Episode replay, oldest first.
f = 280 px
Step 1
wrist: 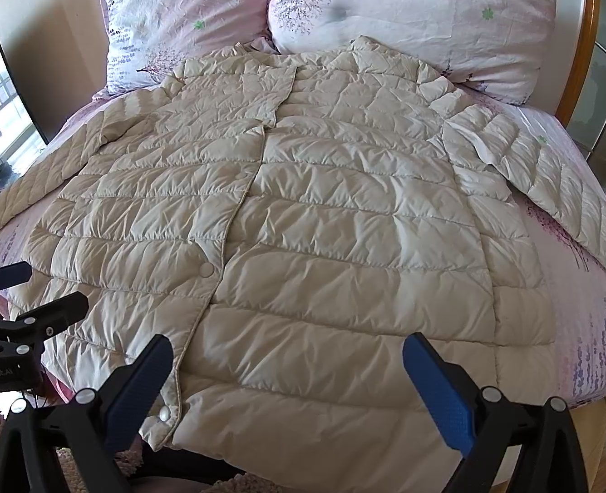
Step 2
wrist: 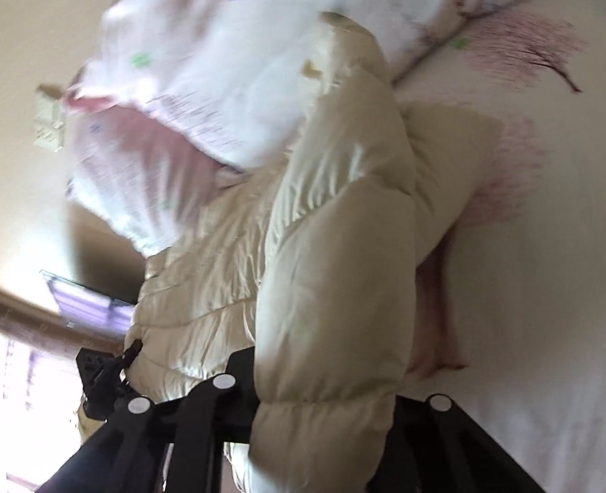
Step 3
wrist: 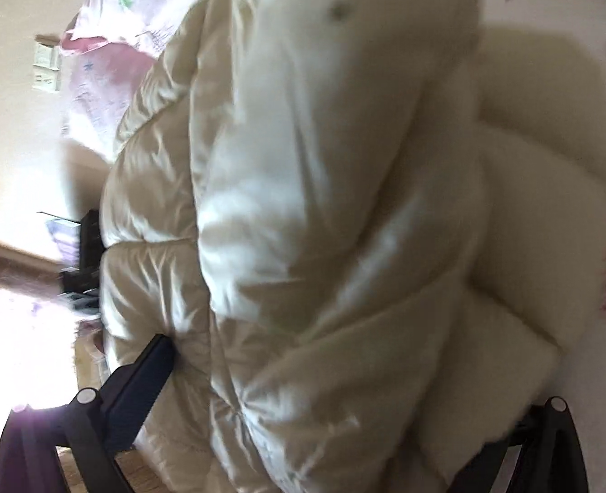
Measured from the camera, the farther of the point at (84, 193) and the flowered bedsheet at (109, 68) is the point at (84, 193).
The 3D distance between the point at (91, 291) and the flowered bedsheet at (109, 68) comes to 423 mm.
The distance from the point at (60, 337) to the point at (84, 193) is 1215 mm.
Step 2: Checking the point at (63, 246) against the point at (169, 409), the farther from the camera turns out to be the point at (63, 246).
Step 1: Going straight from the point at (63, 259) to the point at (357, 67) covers 465 mm.
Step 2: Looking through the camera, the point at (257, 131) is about 331 mm away.
